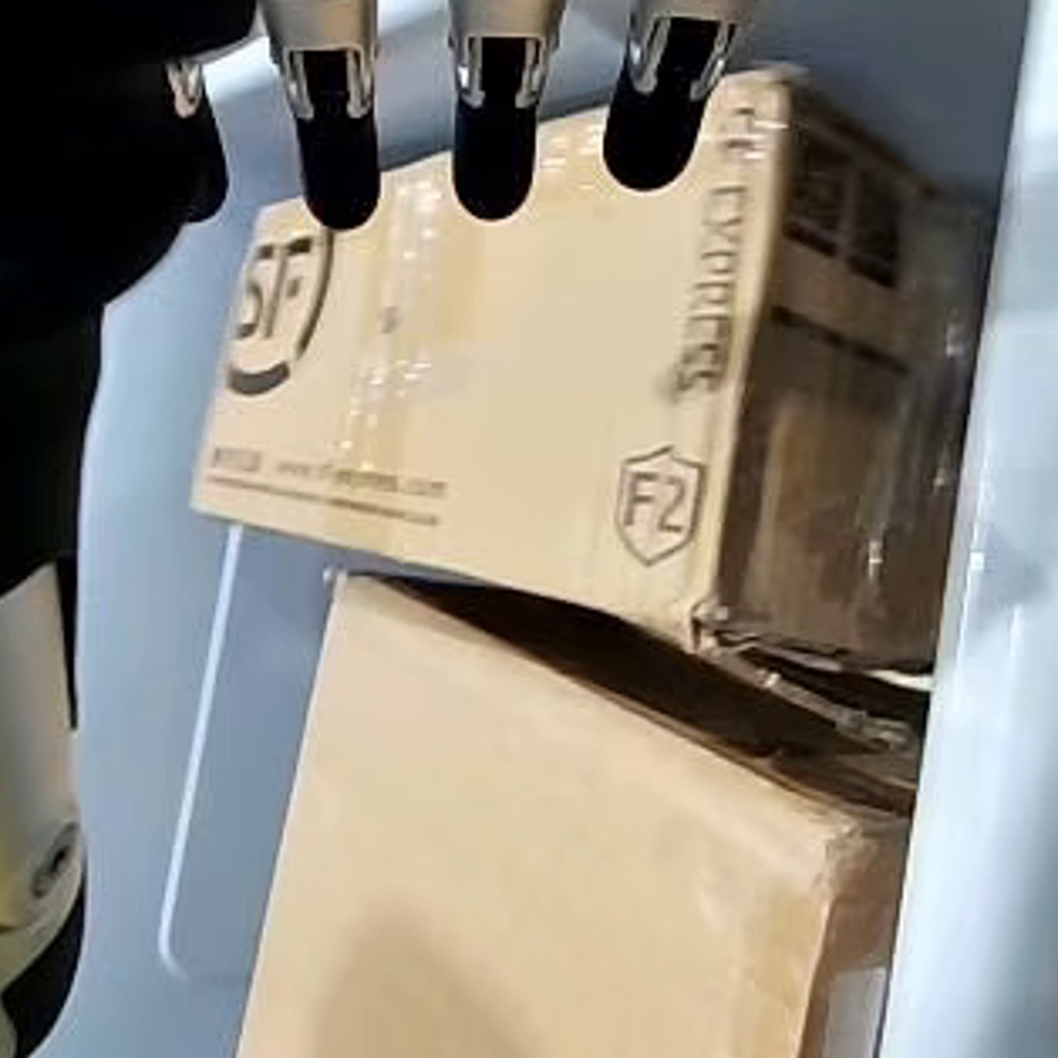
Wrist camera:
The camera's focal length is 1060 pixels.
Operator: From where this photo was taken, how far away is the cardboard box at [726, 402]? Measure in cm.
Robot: 23.5cm
